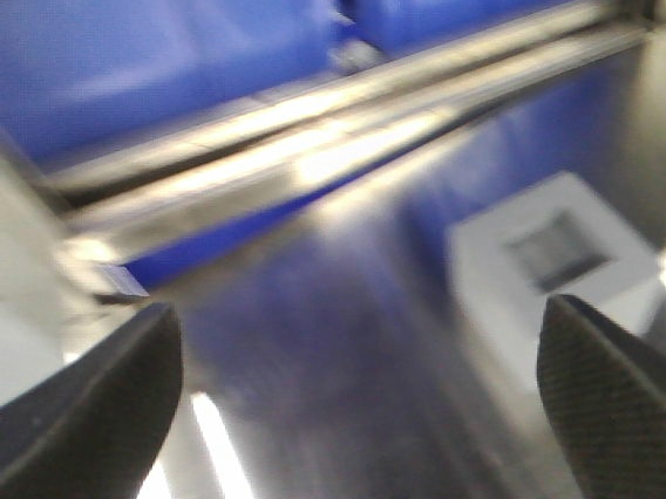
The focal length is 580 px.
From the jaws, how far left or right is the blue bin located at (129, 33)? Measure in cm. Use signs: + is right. -17.5
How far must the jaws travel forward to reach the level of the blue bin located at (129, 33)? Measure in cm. 36.6
